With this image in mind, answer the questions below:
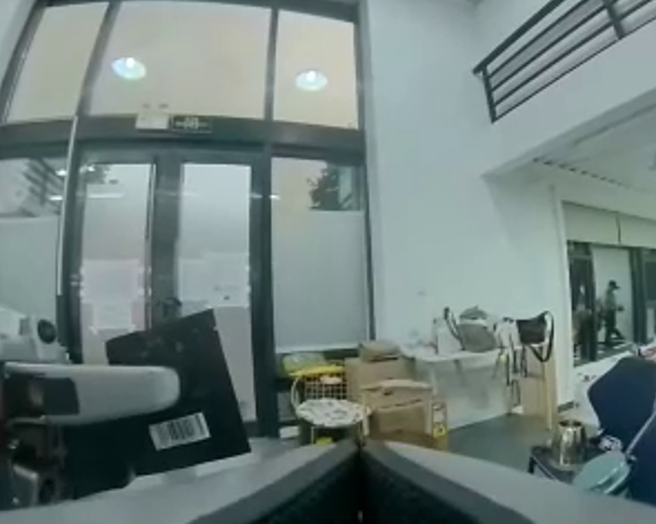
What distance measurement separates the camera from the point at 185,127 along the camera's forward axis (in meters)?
3.049

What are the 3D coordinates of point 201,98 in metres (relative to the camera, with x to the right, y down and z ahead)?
(-1.296, -1.642, 3.152)

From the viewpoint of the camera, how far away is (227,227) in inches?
122.76

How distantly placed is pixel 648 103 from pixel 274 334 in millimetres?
3772

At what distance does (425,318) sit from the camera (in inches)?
123.78

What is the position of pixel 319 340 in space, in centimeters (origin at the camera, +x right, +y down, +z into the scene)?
(-9.2, 76.8, 322.7)

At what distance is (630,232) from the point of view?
4851 millimetres

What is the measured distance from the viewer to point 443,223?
3.303 m

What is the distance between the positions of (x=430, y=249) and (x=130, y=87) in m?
3.450

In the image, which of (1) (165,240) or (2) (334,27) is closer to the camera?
(1) (165,240)

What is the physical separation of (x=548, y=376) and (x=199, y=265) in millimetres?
3351

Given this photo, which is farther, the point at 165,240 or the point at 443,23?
the point at 443,23

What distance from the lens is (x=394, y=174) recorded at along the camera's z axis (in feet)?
10.564

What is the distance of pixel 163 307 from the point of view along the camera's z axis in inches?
113.85

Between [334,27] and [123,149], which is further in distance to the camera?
[334,27]

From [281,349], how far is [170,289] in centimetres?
115.7

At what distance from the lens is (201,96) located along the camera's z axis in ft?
10.352

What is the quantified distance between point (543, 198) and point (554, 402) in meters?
2.581

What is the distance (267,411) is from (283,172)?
2323mm

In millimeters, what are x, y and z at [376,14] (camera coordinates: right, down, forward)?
(520, -2927, 3432)

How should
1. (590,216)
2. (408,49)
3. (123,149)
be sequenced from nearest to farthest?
(123,149), (408,49), (590,216)

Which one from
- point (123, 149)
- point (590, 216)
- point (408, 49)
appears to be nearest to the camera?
point (123, 149)

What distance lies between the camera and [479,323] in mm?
2506
